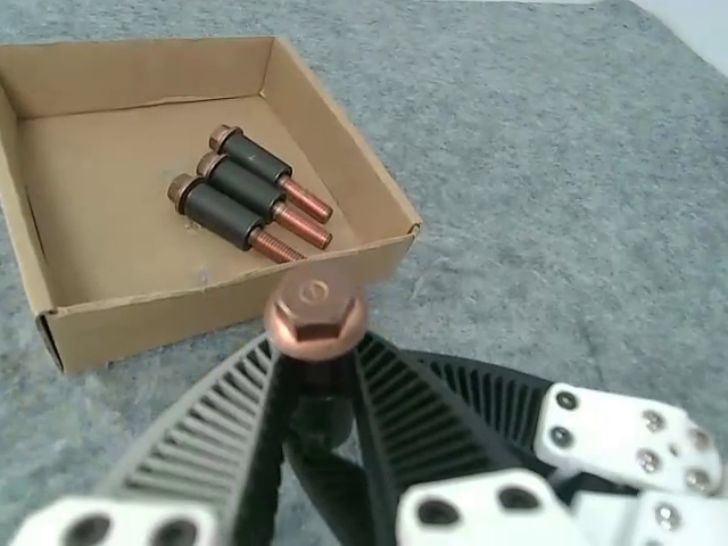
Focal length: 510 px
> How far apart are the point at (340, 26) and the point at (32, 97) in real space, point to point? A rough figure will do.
A string stretched from the point at (340, 26) to the point at (32, 97) would measure 27 cm.
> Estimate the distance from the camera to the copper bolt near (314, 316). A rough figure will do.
The z-distance from the camera to the copper bolt near (314, 316) is 11 cm.
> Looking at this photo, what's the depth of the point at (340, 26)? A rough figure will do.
Seen from the camera, the point at (340, 26) lies at a depth of 46 cm.
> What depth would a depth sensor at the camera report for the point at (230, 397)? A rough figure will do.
The image puts the point at (230, 397) at a depth of 10 cm.
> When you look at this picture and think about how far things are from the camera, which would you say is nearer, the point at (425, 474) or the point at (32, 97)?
Looking at the point at (425, 474) and the point at (32, 97), what sits nearer the lens is the point at (425, 474).
